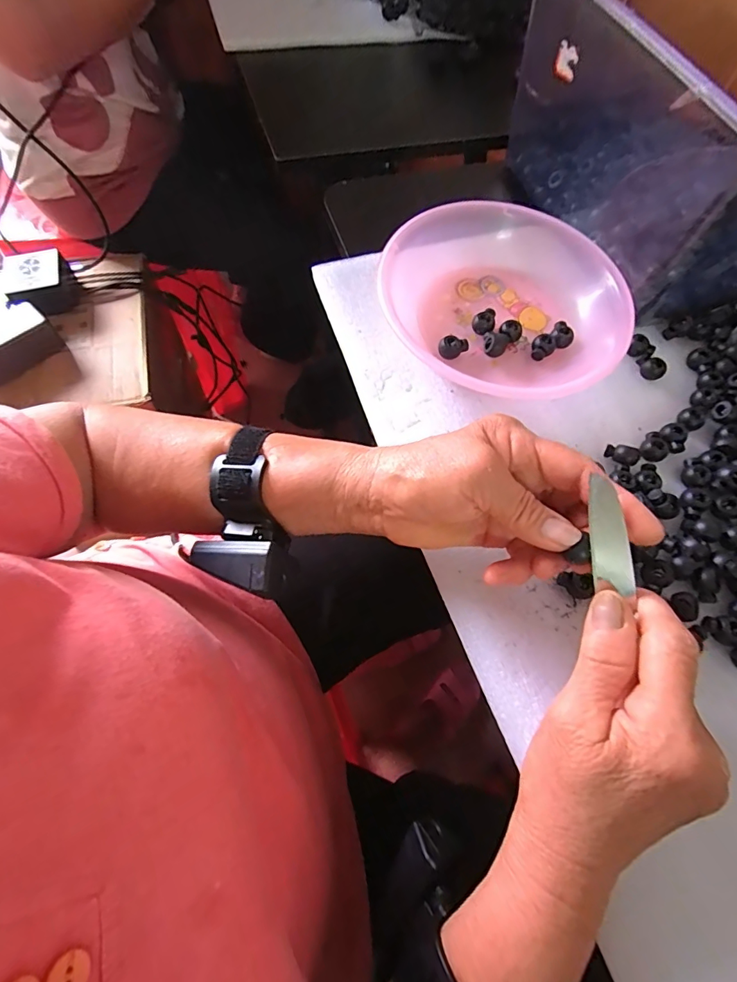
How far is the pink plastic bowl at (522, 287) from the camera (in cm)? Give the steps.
Endpoints: (380, 299), (633, 301)
Physical size ≈ 19.9 cm
Size in the image = sqrt((633 - 380)^2 + (301 - 299)^2) = 253 px
Focal length ≈ 450 px
Distance from the camera = focal length * physical size / size in the image = 450 * 19.9 / 253 = 35.4 cm
